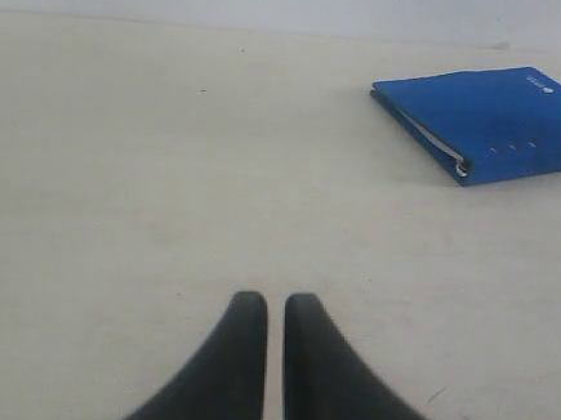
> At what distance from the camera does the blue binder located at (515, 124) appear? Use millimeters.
491 millimeters.
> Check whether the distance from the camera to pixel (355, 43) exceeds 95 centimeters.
No.
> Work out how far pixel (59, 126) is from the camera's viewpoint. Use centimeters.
46.7 centimeters.
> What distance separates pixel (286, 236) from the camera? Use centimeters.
39.5 centimeters.
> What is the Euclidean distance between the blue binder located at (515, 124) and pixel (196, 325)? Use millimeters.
304 millimeters.
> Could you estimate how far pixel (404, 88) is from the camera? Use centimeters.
52.6 centimeters.
